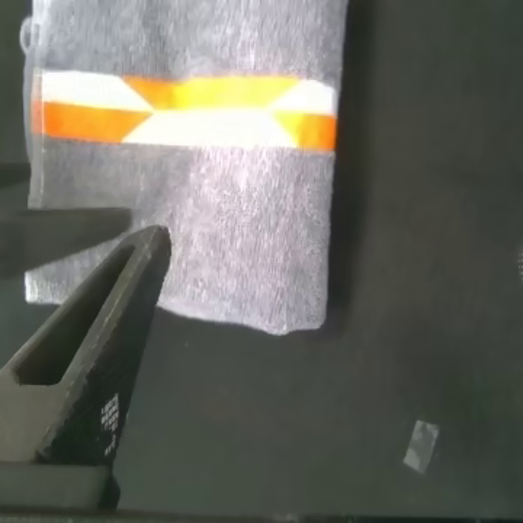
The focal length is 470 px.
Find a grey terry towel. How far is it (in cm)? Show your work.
Location: (182, 87)
Edge pixels: (31, 147), (331, 168)
Apparent size = √((331 − 31)² + (168 − 147)²) = 301 px
Real size ≈ 15.0 cm
Distance = focal length × real size ÷ apparent size = 470 × 15.0 ÷ 301 = 23.4 cm
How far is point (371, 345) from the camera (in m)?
0.271
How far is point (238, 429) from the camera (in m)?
0.294
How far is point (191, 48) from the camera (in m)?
0.231
